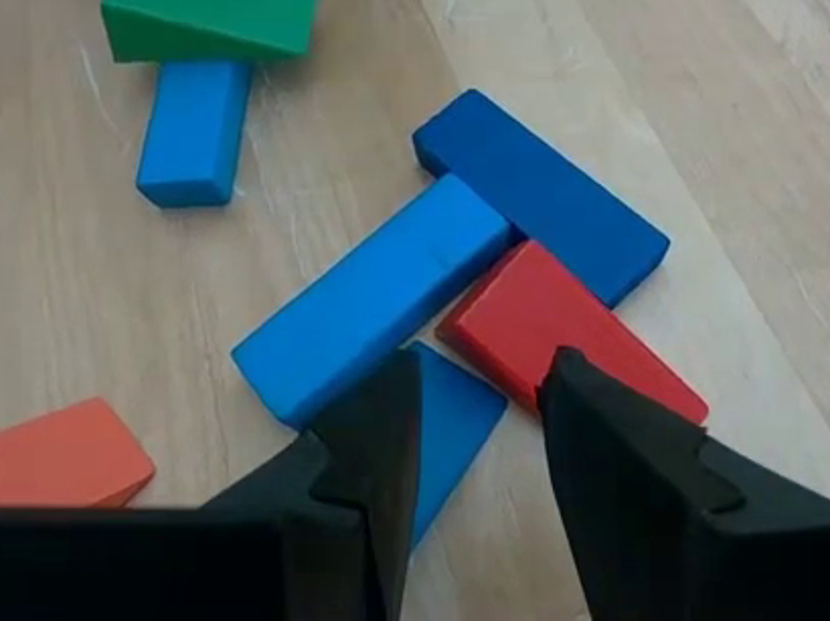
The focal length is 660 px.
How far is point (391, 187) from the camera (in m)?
0.20
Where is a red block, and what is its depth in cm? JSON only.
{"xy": [567, 328], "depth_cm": 15.1}
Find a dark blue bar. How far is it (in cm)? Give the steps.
Location: (543, 193)
Edges: (433, 116), (645, 278)
Span in pixels = sqrt((645 - 433)**2 + (278 - 116)**2) = 267 px
Real span ~ 7.3 cm
Distance from the camera = focal length * real span / span in pixels = 660 * 7.3 / 267 = 18.0 cm
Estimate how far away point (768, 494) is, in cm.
6.1
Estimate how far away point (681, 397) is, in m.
0.15
